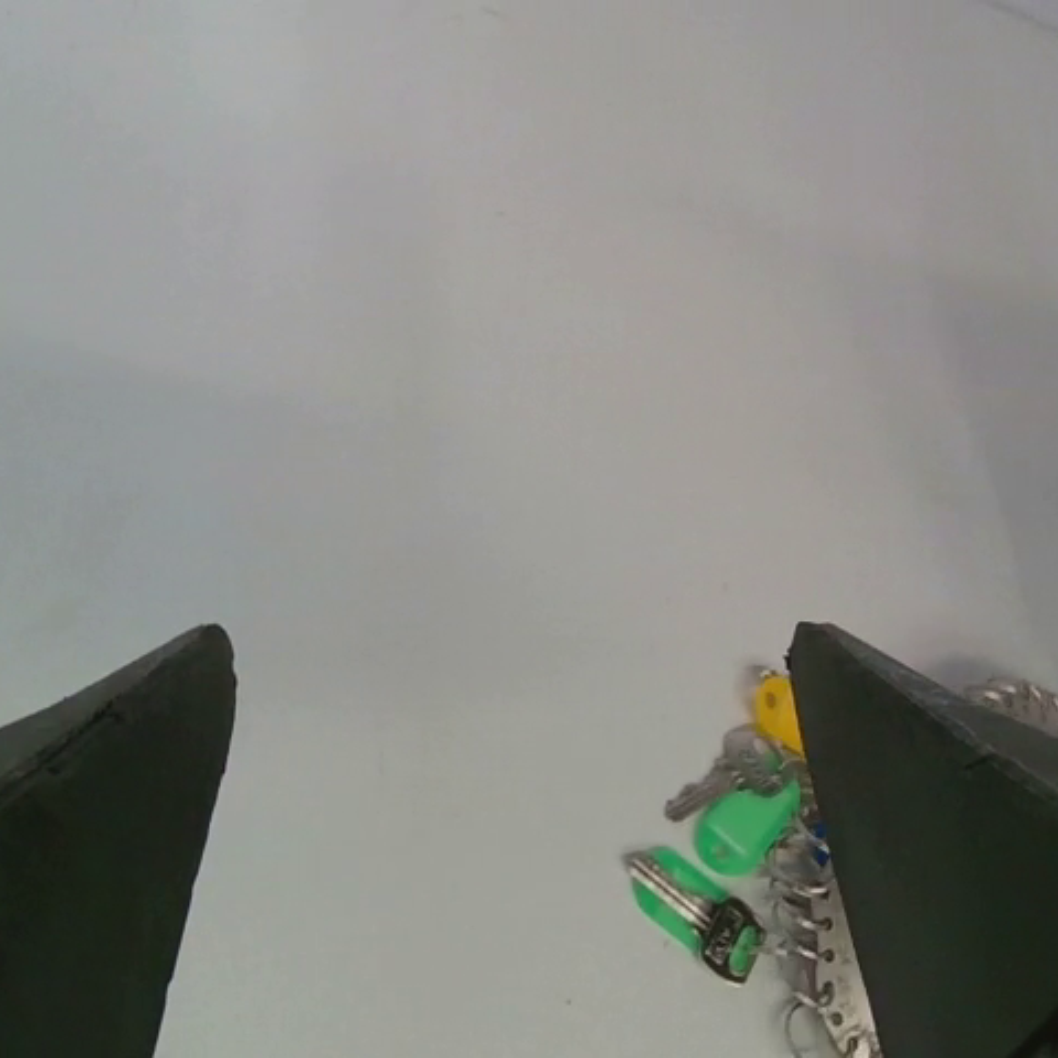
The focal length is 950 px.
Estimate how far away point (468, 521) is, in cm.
31.9
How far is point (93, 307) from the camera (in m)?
0.290
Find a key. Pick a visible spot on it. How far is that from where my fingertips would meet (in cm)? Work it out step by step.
Where the fingertips would meet: at (512, 647), depth ~ 14.9 cm
Key: at (721, 931), depth ~ 29.8 cm
Forward = object depth - fingertip depth = 29.8 - 14.9 = 14.9 cm
Right of the fingertips ~ 6.4 cm
Down from the fingertips ~ 10.6 cm
Total distance = sqrt(forward**2 + right**2 + down**2) = sqrt(14.9**2 + 6.4**2 + 10.6**2) = 19.4 cm
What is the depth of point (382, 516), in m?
0.307
